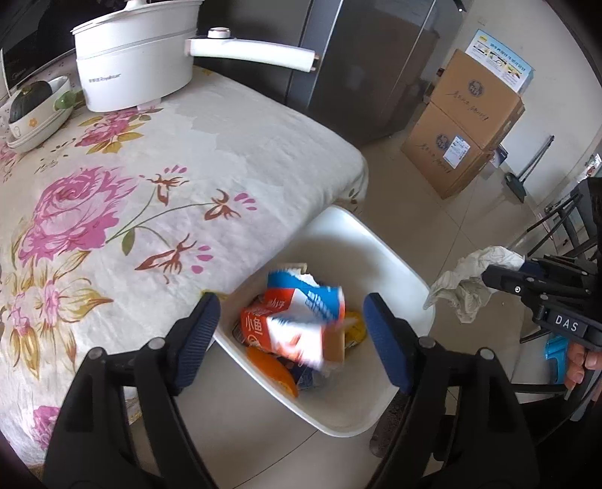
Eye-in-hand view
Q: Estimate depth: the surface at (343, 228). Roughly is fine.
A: 0.31 meters
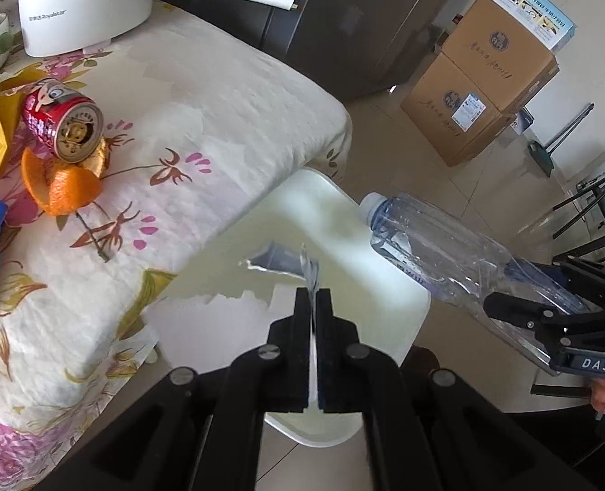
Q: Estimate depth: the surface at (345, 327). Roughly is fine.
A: 0.10 meters
